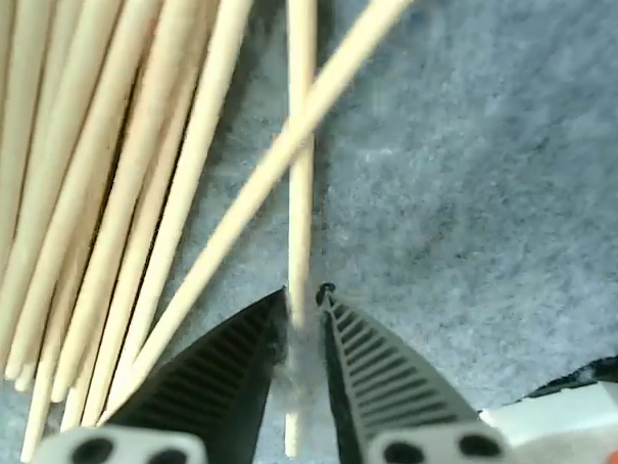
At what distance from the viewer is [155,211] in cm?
12.0

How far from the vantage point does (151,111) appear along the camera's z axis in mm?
103

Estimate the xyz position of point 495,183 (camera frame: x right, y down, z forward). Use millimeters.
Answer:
(51, -13, 126)

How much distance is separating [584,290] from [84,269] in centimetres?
15.5

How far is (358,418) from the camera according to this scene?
0.084 m

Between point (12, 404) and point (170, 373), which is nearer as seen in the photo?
point (170, 373)

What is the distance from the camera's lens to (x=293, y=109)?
4.20 inches

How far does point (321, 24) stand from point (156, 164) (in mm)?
50

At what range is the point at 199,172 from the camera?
11.4 centimetres

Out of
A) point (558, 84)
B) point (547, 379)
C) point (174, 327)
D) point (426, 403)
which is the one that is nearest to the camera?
point (426, 403)

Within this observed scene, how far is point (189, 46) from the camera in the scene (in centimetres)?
9.7

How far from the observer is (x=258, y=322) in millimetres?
116

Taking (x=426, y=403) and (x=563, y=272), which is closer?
(x=426, y=403)

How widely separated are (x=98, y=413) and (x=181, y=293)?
0.217 ft

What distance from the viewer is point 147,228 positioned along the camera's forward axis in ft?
0.400

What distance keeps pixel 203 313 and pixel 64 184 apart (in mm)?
56

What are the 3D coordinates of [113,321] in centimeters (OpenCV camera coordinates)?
(-5.9, 2.7, 14.0)

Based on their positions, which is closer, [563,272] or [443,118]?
[443,118]

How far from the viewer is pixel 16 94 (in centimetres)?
9.8

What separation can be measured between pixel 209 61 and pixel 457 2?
54 millimetres

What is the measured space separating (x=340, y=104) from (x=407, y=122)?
1.7 cm

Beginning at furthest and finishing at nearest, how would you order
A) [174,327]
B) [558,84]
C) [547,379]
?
[547,379]
[174,327]
[558,84]

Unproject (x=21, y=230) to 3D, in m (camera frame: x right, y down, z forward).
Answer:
(-0.074, 0.000, 0.118)
